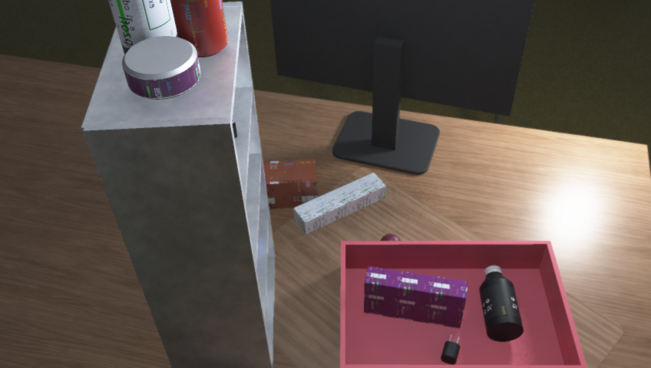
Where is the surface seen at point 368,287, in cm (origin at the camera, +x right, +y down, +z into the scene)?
(7.3, 17.8, 113.0)

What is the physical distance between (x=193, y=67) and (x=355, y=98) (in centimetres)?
197.7

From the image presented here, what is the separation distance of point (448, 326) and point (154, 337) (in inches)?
20.38

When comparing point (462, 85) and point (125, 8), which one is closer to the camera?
point (125, 8)

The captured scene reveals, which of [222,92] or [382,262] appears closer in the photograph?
[222,92]

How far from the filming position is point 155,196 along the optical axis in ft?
2.594

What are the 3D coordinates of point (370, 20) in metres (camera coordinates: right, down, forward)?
(0.089, -0.323, 1.303)

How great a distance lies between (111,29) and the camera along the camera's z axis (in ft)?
10.268

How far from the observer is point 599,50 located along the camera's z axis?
2.884 metres

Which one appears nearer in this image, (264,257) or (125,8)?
(125,8)

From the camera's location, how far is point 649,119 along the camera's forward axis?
254.5 cm

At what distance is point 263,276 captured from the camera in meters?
1.072

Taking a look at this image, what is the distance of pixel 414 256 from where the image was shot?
1226mm

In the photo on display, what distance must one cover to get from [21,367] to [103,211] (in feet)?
1.207

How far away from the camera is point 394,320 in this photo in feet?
3.844

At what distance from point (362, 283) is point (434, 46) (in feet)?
1.581

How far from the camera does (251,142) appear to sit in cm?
106.7
